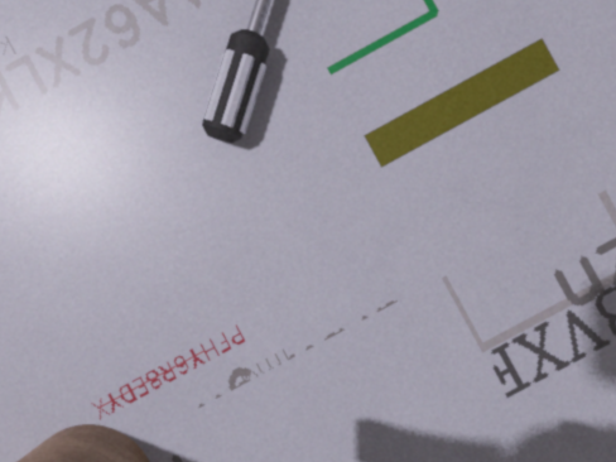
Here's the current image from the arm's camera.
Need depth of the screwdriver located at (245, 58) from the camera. 0.190 metres
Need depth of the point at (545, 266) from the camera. 0.203 metres
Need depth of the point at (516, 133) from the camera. 0.203 metres
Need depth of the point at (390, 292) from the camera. 0.205 metres
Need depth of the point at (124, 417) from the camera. 0.209 metres
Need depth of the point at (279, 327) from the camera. 0.207 metres
